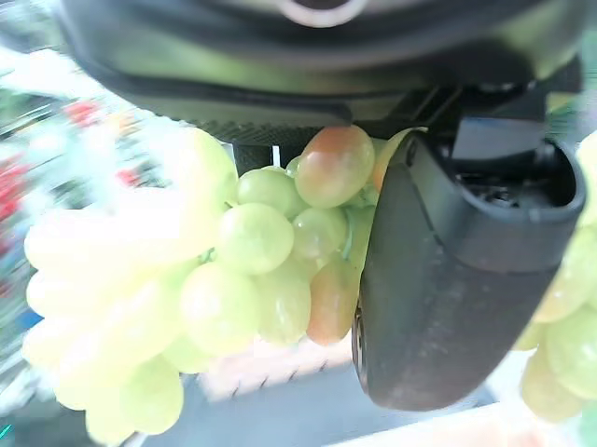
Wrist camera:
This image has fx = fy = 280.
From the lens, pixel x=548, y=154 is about 5.8 cm away.
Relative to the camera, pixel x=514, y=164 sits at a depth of 5.8 cm.
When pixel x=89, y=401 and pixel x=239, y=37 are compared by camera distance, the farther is pixel x=89, y=401.
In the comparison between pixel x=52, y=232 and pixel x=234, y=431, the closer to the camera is pixel x=52, y=232.
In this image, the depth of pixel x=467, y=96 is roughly 5.4 cm.
